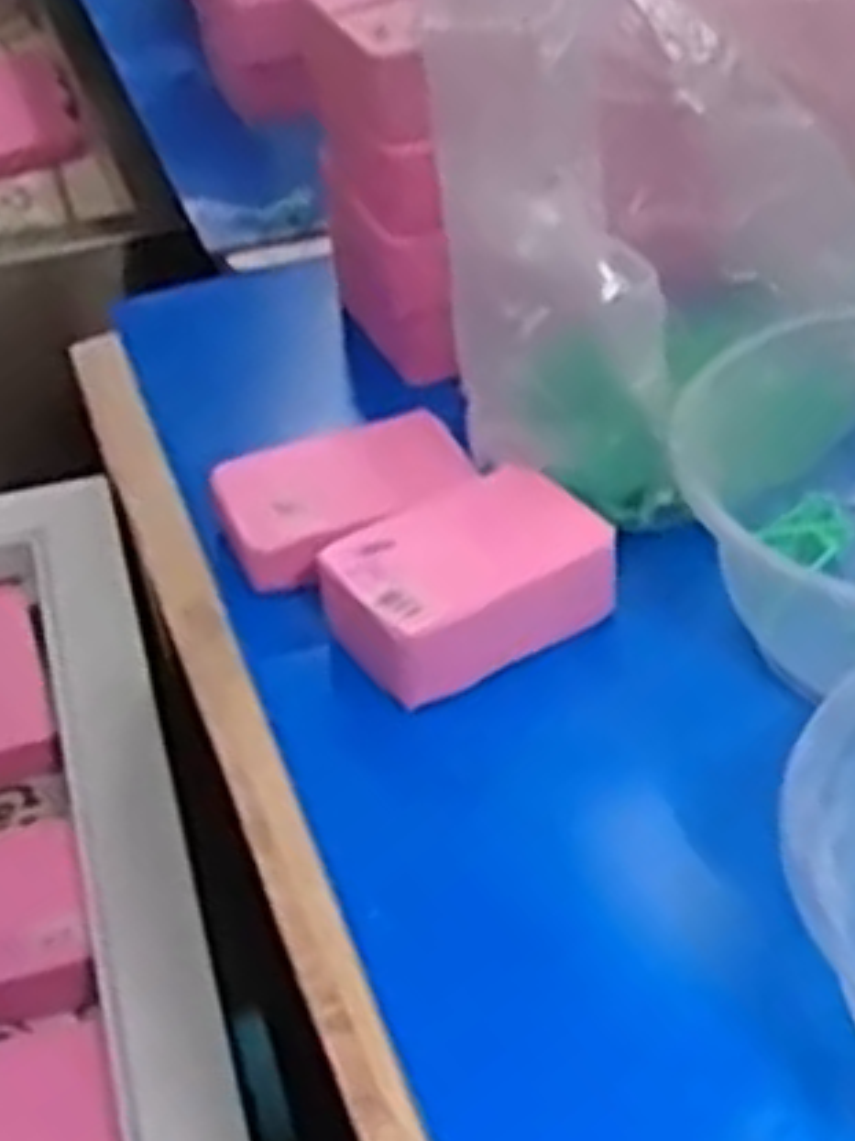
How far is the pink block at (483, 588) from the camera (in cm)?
45.4
